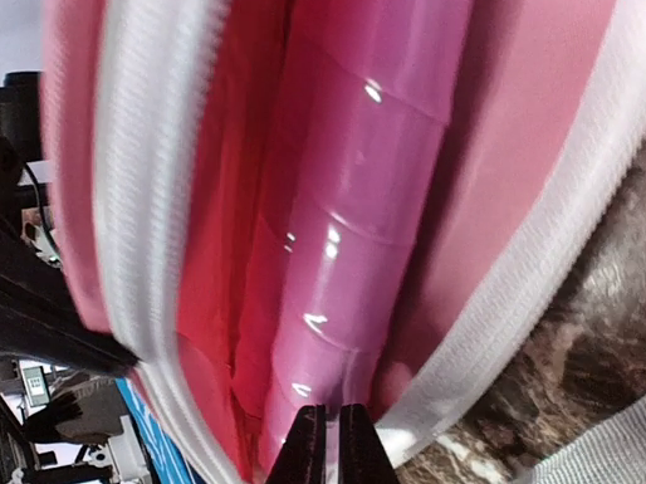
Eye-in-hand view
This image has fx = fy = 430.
what sideways move puts the gripper in line with the white strap at 620,459? Tell me briefly.
Answer: Measured left/right from the fingertips, the white strap at 620,459 sits 0.058 m right.
What's the distance to the white strap at 620,459 from the camera position? Tell me briefly.
Answer: The camera sees the white strap at 620,459 at a depth of 0.063 m.
